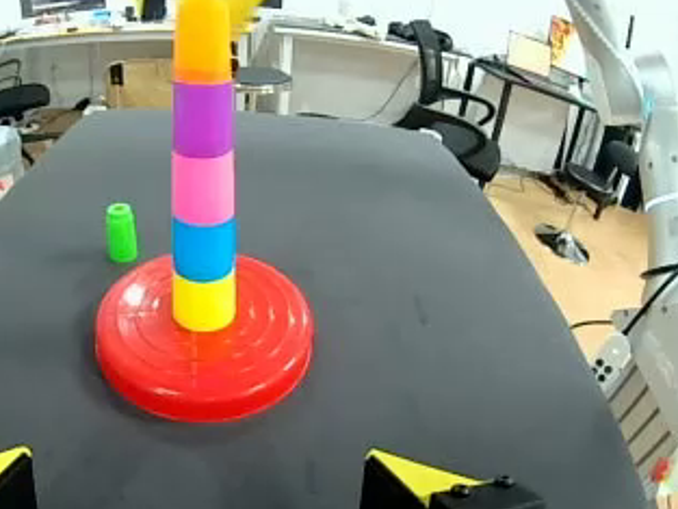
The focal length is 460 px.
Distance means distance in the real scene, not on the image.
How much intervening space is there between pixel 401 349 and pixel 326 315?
2.96 inches

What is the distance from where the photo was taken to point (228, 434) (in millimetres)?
282

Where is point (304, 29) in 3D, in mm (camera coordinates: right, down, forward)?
(-135, -1295, 2405)

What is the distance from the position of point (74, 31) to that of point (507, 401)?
2661 millimetres

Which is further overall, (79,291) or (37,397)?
(79,291)

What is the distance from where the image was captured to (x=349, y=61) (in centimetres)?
275.4

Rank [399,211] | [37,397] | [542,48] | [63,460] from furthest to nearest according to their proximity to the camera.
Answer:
[542,48], [399,211], [37,397], [63,460]

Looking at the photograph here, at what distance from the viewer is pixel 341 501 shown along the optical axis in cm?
25.5

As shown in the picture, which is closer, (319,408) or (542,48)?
(319,408)

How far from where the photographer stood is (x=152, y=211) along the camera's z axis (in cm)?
52.2

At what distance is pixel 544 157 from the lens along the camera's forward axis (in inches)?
126.40

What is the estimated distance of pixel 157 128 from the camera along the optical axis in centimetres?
80.2

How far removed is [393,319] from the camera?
41.7cm

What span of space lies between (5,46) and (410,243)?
262.8 centimetres

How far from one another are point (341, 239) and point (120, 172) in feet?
1.142

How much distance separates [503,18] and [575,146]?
105.7cm

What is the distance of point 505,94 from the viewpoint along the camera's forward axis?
2418 mm

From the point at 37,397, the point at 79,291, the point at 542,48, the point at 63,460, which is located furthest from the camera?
the point at 542,48

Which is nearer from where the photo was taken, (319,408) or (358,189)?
(319,408)

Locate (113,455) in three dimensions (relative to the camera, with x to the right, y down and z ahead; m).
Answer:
(-0.141, 0.131, 0.247)

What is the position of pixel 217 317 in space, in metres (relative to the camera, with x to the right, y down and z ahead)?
(-0.089, 0.046, 0.326)

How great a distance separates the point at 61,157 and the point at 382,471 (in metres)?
0.755

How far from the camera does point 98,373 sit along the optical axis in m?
0.302
